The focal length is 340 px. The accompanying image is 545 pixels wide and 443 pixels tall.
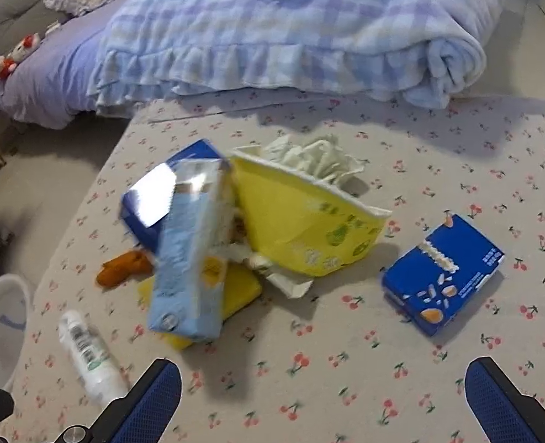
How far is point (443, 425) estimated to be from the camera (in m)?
0.184

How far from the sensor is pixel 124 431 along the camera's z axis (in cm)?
6.9

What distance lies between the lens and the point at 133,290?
31.4 centimetres

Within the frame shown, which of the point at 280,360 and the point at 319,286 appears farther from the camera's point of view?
the point at 319,286

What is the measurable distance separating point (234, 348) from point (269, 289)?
5.7 centimetres

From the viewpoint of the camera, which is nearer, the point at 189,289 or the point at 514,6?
the point at 189,289

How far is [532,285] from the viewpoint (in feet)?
0.736

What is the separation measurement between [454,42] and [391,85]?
3.90 inches

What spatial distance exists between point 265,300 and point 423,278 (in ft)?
0.418

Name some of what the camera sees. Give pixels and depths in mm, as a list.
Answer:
- light blue carton (191, 262): 204 mm
- yellow bag (309, 223): 242 mm
- small blue box (442, 281): 224 mm

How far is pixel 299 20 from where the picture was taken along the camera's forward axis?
34.5 cm

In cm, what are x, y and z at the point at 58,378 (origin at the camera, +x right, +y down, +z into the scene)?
(-22.8, 14.7, 27.2)

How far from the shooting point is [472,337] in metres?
0.216

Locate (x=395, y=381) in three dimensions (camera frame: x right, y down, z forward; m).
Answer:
(0.086, 0.114, 0.213)

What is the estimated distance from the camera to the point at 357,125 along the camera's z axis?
1.263 feet

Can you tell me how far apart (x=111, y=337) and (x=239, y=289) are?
14.5cm

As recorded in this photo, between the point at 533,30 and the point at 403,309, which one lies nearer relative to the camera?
the point at 403,309

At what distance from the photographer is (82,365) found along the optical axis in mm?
237
